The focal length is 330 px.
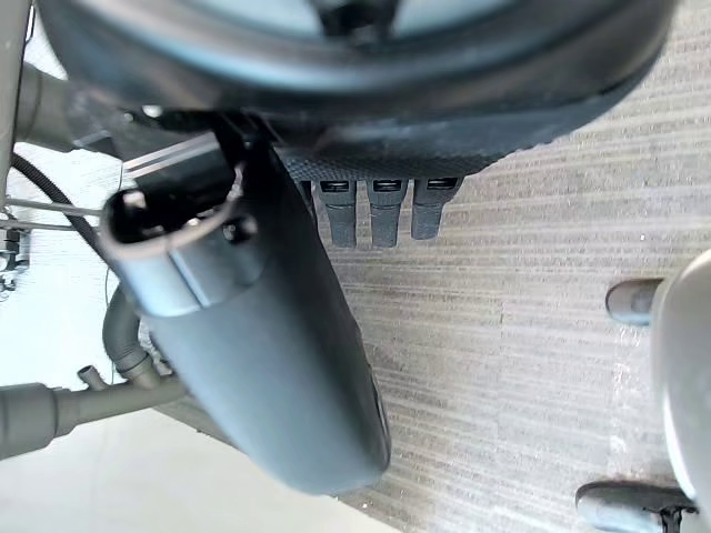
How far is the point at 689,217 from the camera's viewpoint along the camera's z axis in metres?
0.456

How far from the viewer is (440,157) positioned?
0.078 m

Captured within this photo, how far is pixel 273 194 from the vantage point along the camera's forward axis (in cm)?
6.0

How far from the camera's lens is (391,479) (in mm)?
689

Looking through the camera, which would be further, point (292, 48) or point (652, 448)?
point (652, 448)

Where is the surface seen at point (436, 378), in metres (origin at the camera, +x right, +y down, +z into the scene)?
(0.145, 0.204, 0.642)

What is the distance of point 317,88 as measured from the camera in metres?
0.048

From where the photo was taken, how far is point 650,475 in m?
0.489

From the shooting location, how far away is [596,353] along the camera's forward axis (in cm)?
51.9

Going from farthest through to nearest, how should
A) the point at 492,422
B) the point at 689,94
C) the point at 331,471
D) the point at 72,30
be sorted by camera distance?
the point at 492,422
the point at 689,94
the point at 331,471
the point at 72,30

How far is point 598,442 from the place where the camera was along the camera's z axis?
0.521 meters

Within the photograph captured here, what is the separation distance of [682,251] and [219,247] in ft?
2.054

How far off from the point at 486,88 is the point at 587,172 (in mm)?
582

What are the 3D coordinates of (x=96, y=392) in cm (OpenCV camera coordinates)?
(-48.8, 22.3, 61.5)

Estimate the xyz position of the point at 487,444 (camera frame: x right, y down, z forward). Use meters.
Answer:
(0.227, 0.310, 0.599)

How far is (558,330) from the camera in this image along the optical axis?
0.542 meters

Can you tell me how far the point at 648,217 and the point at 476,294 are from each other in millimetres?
271

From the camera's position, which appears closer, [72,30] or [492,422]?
[72,30]

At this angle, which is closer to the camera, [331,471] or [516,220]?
[331,471]

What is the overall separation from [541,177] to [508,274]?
0.550ft

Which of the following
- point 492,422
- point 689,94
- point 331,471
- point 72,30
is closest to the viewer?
point 72,30

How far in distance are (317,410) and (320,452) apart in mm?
12

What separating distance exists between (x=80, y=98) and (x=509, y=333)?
24.42 inches
